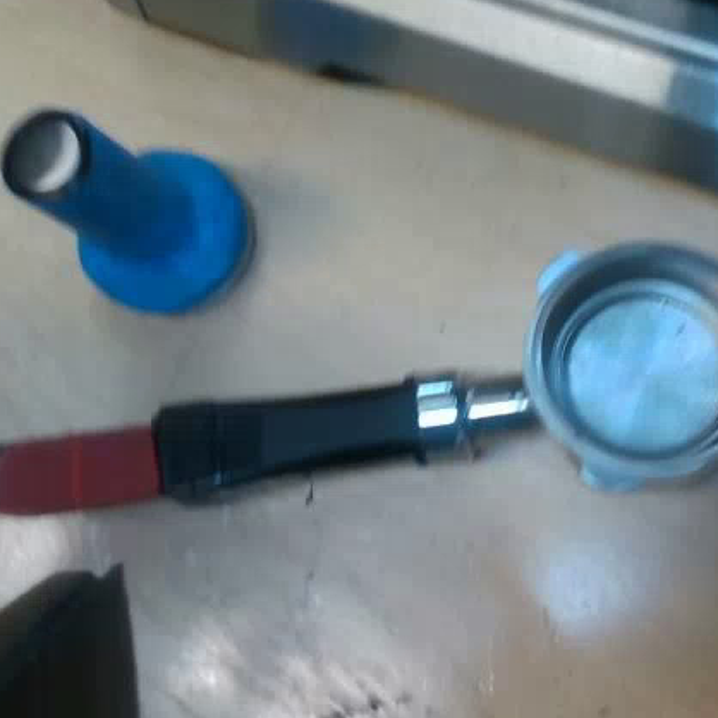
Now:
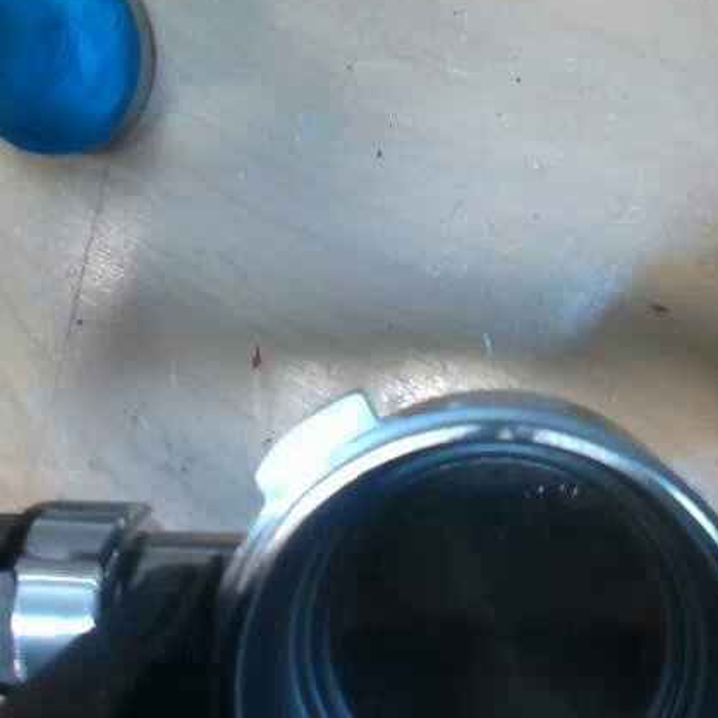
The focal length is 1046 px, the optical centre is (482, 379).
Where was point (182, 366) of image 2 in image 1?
[235, 509]
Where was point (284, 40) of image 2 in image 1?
[367, 240]
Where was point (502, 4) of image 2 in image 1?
[552, 224]
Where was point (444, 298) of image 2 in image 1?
[486, 454]
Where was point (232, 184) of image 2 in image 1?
[306, 351]
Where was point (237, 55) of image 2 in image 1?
[326, 249]
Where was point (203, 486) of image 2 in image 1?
[236, 625]
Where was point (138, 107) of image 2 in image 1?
[233, 283]
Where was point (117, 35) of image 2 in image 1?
[231, 221]
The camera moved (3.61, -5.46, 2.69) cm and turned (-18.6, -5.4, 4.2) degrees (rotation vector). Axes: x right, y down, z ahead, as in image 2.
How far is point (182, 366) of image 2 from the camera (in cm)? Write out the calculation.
Match in image 1: (235, 509)
Lens distortion: small
Without the rotation = (235, 509) rotated by (18.6, 5.4, -4.2) degrees = (333, 181)
Shift in y = 181 − 366 = -185 px
Pixels from centre = 181 − 379 = -198 px
Depth = (focal length × move down − pixels from centre × move ahead) ÷ shift = (1046 × (-5.46) − (-198) × 2.69) ÷ (-185) = (-5711.16 − (-532.62)) ÷ (-185) = -5178.54 ÷ (-185) = 28.0 cm
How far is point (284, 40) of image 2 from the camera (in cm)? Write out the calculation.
Match in image 1: (367, 240)
Lens distortion: small
Without the rotation = (367, 240) rotated by (18.6, 5.4, -4.2) degrees = (436, -126)
Shift in y = -126 − 40 = -166 px
Pixels from centre = -126 − 379 = -505 px
Depth = (focal length × move down − pixels from centre × move ahead) ÷ shift = (1046 × (-5.46) − (-505) × 2.69) ÷ (-166) = (-5711.16 − (-1358.45)) ÷ (-166) = -4352.71 ÷ (-166) = 26.2 cm
